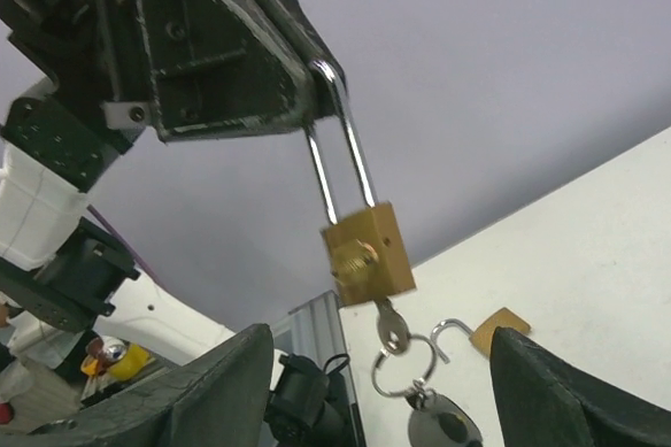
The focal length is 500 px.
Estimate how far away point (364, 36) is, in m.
0.649
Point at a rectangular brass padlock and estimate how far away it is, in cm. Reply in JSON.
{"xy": [364, 244], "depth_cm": 13.8}
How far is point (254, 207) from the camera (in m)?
0.761
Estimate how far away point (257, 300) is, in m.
0.869
